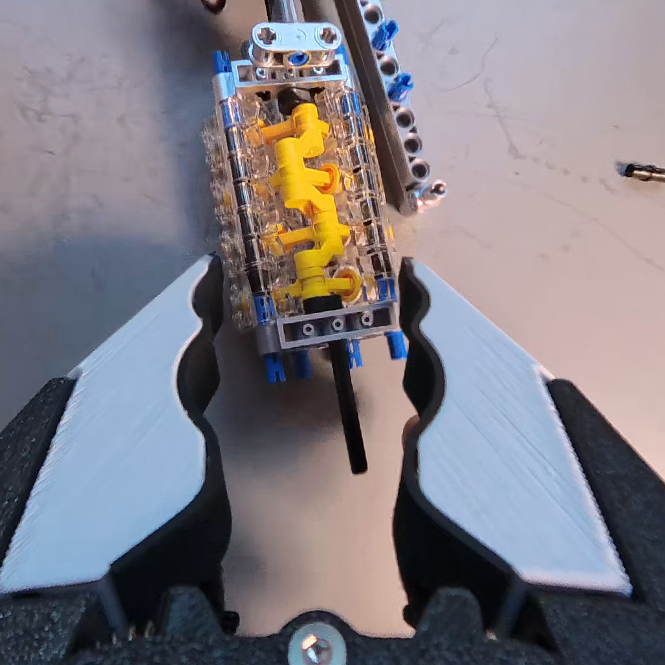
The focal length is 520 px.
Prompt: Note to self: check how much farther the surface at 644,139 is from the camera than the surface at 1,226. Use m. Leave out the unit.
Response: 0.049

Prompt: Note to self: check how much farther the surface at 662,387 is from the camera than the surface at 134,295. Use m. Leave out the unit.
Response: 0.032

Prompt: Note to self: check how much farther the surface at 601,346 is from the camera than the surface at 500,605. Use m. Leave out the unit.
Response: 0.117

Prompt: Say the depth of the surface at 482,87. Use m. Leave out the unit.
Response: 0.187

